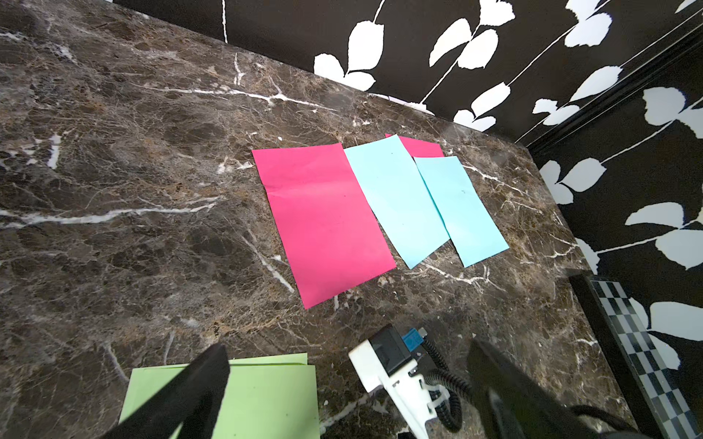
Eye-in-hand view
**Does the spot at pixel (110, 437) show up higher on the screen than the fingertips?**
no

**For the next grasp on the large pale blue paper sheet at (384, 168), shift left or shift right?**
right

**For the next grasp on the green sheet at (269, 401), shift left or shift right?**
left

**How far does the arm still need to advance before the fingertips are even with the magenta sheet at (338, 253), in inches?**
8.1 in

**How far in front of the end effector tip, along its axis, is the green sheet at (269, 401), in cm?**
6.7 cm

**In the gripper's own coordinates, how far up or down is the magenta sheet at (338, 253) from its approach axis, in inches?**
down: 4.1 in

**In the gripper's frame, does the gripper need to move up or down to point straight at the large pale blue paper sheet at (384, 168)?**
down

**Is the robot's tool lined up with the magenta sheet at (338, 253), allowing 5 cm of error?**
no

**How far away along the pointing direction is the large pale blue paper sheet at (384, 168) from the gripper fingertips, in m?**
0.362 m

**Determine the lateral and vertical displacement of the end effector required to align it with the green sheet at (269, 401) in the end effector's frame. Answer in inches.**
left: 2.7 in; down: 6.3 in

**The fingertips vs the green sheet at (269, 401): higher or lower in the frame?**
higher

